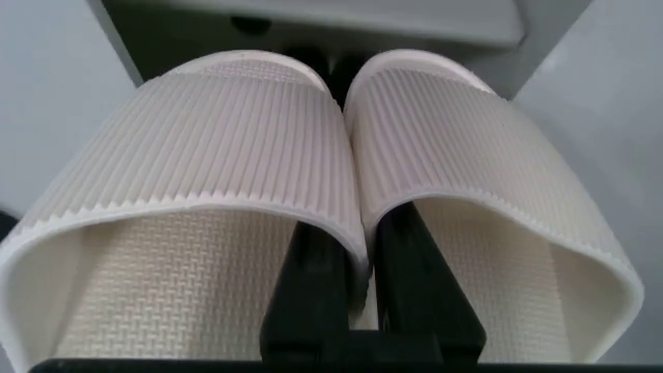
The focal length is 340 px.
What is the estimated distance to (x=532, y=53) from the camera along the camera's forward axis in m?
0.247

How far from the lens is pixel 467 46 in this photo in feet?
0.800

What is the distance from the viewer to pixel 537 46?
24.1 centimetres

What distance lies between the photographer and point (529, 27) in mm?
233

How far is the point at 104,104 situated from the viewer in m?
0.308

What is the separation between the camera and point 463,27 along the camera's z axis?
0.232 metres

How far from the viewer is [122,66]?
0.884ft

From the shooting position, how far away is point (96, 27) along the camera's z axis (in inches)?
9.39
